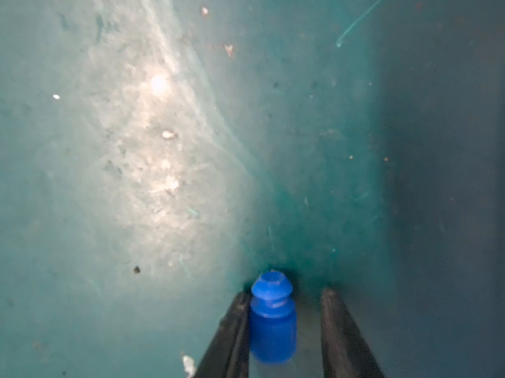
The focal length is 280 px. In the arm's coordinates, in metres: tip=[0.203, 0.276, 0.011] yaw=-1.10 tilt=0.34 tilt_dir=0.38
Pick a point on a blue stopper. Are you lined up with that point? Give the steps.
Blue stopper: at (272, 310)
Going straight down, the gripper lands at: (281, 311)
Offset right in the picture ≈ -0.003 m
Offset up in the picture ≈ 0.006 m
Picture right, in the arm's axes = (cos(yaw), sin(yaw)) = (cos(-1.10), sin(-1.10)) = (0.454, -0.891)
Picture up, in the arm's axes = (-sin(yaw), cos(yaw)) = (0.891, 0.454)
Move = offset right × picture right + offset up × picture up = -0.003 × (0.454, -0.891) + 0.006 × (0.891, 0.454) = (0.004, 0.005) m
Goal = tip + move = (0.203, 0.276) + (0.004, 0.005) = (0.207, 0.281) m
Distance to move = √(0.004² + 0.005²) = 0.006 m
Lined up (within 0.02 m)? 0.006 < 0.02, so yes
